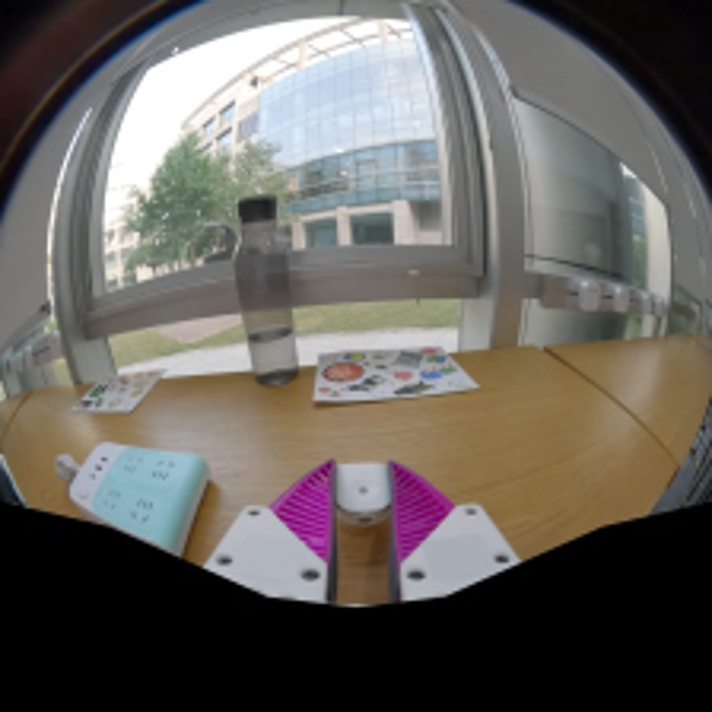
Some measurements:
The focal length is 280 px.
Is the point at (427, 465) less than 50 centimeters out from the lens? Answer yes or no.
yes
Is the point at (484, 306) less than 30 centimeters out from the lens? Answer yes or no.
no
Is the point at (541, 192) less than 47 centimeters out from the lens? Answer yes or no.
no
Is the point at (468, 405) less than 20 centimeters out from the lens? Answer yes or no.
no
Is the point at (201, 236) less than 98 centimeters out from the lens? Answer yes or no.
yes
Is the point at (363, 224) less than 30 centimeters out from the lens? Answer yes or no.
no
